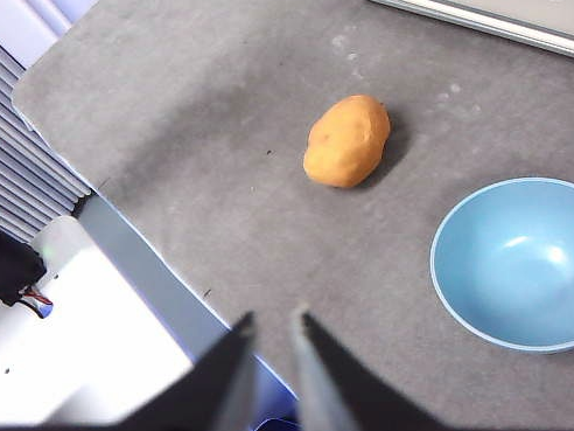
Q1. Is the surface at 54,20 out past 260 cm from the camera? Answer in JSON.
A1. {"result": false}

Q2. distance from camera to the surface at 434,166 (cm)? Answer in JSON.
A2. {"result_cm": 46}

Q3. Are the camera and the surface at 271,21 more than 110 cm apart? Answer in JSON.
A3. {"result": false}

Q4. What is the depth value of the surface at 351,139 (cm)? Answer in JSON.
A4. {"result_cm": 45}

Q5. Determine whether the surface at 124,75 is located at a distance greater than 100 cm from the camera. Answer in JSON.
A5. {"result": false}

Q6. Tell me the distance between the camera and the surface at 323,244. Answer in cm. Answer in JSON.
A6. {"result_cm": 47}

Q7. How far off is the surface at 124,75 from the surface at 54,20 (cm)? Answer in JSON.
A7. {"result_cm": 86}

